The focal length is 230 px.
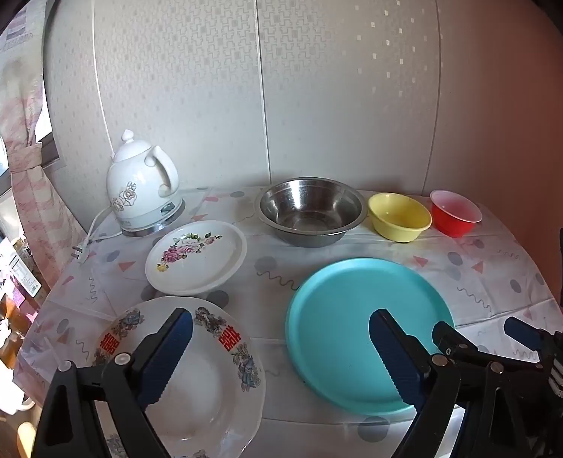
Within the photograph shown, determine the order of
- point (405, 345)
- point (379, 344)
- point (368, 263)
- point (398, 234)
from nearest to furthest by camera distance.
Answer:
point (405, 345) → point (379, 344) → point (368, 263) → point (398, 234)

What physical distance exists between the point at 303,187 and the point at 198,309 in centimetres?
28.6

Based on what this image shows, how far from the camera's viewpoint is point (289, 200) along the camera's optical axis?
42.0 cm

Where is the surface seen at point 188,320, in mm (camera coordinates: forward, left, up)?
(109, 49, -48)

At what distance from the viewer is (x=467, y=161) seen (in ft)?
1.50

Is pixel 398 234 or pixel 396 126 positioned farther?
pixel 396 126

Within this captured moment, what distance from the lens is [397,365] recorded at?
0.251ft

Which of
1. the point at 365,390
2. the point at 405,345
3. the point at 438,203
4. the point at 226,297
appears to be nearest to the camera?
the point at 405,345

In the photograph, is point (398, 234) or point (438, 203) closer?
point (398, 234)

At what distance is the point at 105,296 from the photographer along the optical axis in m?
0.27

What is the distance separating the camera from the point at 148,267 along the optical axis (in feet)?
0.95

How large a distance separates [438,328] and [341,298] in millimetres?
138

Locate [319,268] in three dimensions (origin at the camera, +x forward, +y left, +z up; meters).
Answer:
(0.311, -0.052, -0.053)

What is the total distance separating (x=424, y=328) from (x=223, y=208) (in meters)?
0.40

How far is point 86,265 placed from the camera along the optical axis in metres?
0.33

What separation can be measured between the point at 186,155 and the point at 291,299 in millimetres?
402

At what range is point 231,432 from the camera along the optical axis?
0.13m

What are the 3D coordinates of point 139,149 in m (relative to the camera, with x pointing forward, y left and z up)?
(0.354, 0.261, 0.152)

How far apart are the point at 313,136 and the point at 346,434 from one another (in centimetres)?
49.6

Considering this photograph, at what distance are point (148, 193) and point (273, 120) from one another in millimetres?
283

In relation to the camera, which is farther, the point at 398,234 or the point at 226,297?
the point at 398,234

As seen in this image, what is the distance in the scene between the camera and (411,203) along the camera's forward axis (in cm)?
38.0

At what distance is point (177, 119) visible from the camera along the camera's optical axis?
43.0 cm
